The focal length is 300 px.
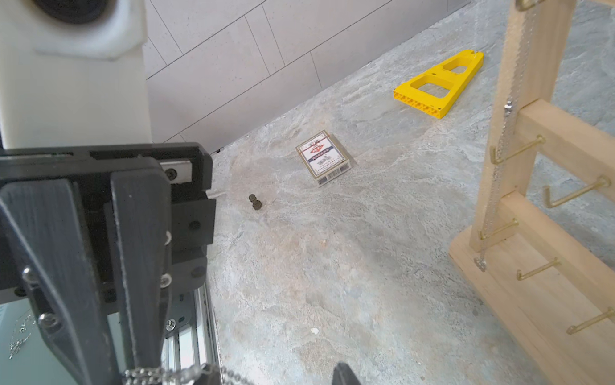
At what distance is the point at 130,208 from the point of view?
3.86 inches

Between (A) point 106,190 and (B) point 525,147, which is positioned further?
(B) point 525,147

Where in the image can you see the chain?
(160, 373)

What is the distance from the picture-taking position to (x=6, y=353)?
0.49 meters

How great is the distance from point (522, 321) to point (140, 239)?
0.34m

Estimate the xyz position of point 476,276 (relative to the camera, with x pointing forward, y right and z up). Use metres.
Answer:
(0.333, 0.173, -0.083)

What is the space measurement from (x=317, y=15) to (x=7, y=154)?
2.097ft

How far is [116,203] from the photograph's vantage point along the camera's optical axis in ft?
0.32

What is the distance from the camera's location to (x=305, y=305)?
38.3 centimetres

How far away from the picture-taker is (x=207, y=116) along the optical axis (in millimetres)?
683

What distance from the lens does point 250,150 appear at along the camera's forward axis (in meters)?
0.61

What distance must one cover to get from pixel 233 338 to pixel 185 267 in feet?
0.92

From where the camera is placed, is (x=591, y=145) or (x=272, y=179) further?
(x=272, y=179)

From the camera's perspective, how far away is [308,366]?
0.34 metres

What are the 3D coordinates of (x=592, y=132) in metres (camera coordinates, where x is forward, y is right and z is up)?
(0.196, 0.162, 0.032)

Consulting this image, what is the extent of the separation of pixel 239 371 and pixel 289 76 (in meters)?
0.56

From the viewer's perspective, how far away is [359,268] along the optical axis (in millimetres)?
391

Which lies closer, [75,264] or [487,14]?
[75,264]
